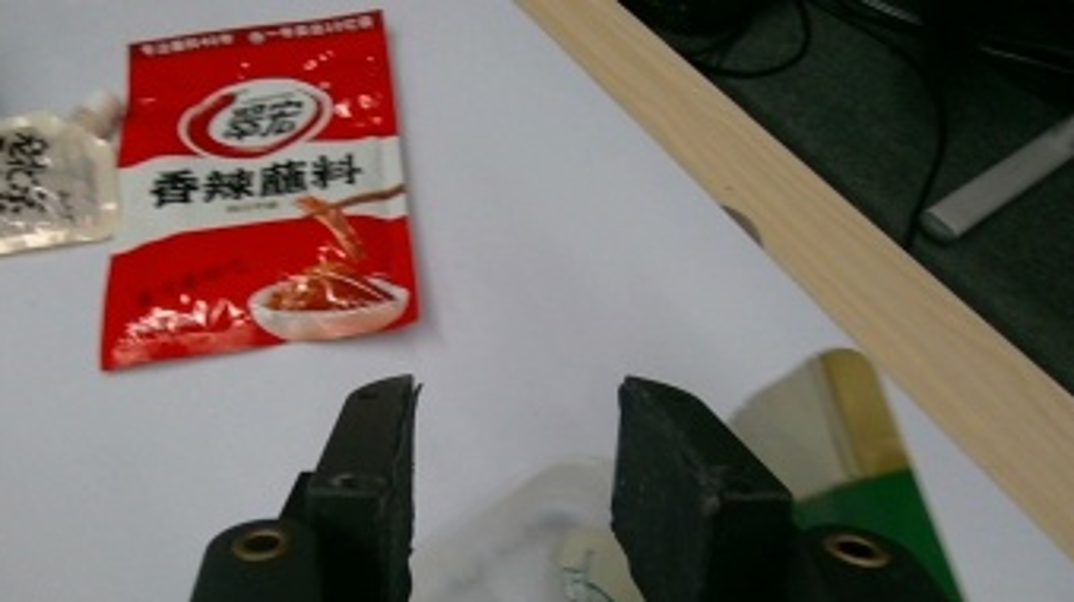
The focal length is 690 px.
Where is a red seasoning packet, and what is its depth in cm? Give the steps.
Position in the image: (264, 261)
Edge pixels: (127, 205), (401, 171)
Span in pixels = √((401 − 127)² + (205 − 171)²) = 276 px
Actual span ≈ 14.7 cm
Depth = focal length × actual span ÷ span in pixels = 690 × 14.7 ÷ 276 = 36.8 cm
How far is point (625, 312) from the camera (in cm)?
35.1
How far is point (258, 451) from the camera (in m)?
0.314
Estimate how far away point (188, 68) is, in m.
0.416
